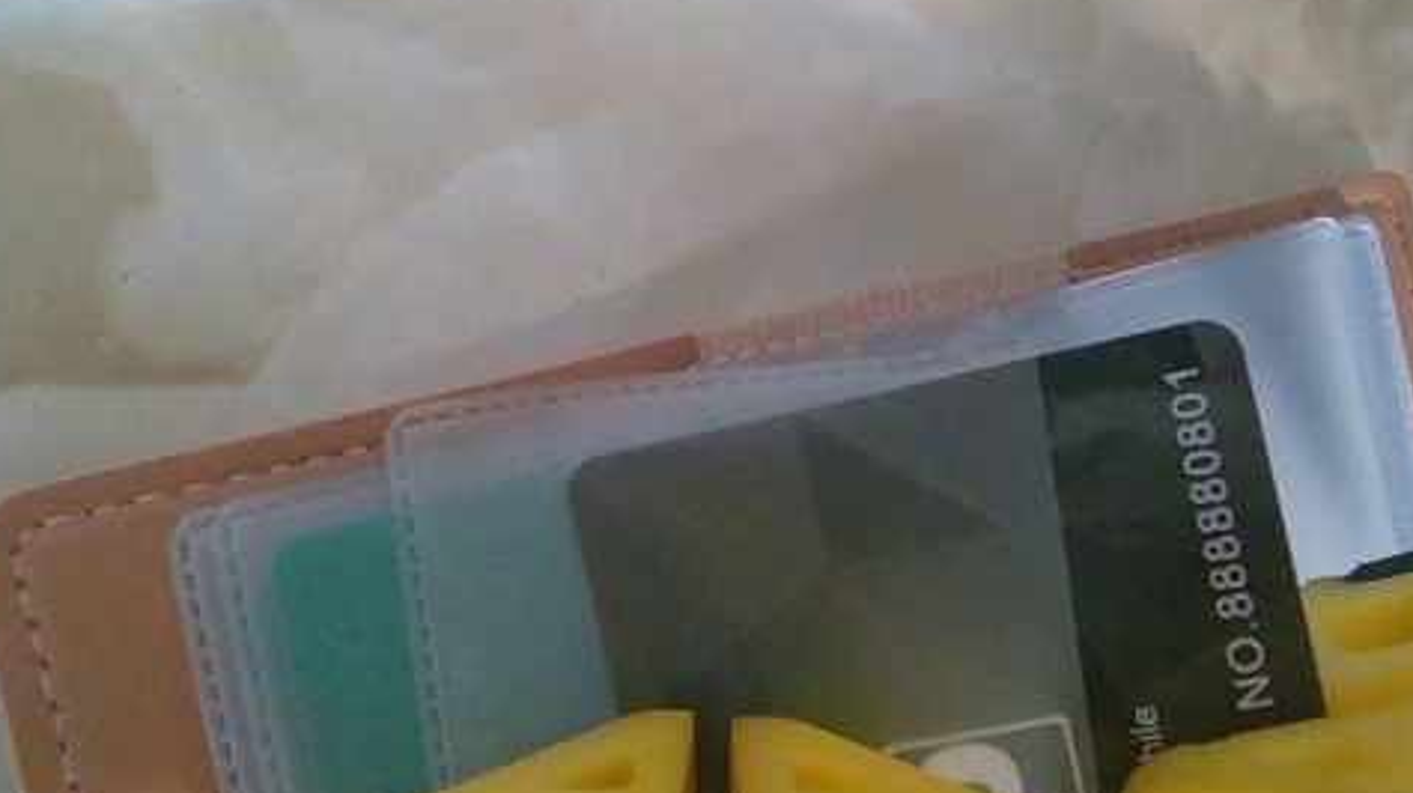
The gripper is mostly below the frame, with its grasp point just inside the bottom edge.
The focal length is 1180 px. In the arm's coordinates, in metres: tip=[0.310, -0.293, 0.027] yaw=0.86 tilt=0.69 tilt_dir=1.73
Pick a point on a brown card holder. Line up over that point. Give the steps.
Brown card holder: at (73, 553)
Spot straight below the gripper: (648, 735)
Error right in the image ≈ -0.046 m
Error up in the image ≈ 0.018 m
Image right, in the arm's axes = (cos(yaw), sin(yaw)) = (cos(0.86), sin(0.86)) = (0.652, 0.758)
Image up, in the arm's axes = (-sin(yaw), cos(yaw)) = (-0.758, 0.652)
Move = error right × image right + error up × image up = -0.046 × (0.652, 0.758) + 0.018 × (-0.758, 0.652) = (-0.044, -0.023) m
Goal = tip + move = (0.310, -0.293) + (-0.044, -0.023) = (0.266, -0.316) m
Length of the move = √((-0.044)² + (-0.023)²) = 0.050 m
Lined up before moving (within 0.02 m)? 0.050 ≥ 0.02, so no
